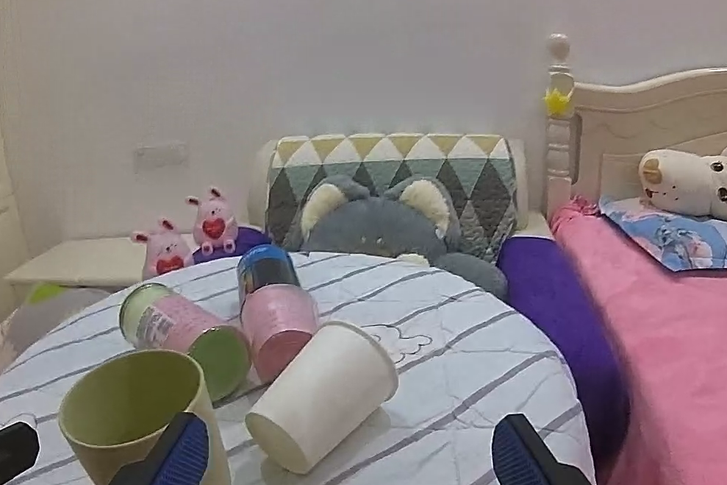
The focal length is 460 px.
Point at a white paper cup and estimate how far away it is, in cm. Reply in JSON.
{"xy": [341, 374], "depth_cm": 27.9}
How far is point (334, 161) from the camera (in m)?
1.181
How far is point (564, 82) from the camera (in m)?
1.017
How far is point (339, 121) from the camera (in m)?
1.270
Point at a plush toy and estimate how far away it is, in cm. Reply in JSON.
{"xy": [721, 195], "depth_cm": 84.6}
